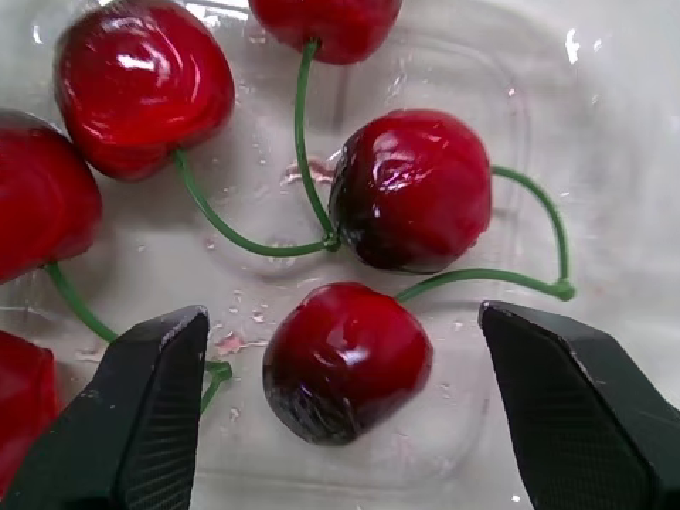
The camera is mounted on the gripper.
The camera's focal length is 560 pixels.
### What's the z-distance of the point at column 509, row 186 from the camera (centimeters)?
Somewhere near 12.5 centimeters.

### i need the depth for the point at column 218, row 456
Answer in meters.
0.113 meters.

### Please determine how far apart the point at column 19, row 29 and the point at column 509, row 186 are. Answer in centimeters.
Somewhere around 10.7 centimeters.

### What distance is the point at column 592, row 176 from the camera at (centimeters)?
It's 12.7 centimeters away.

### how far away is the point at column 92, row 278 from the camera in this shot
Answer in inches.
That's 4.3 inches.

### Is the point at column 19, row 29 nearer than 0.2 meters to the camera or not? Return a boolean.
True

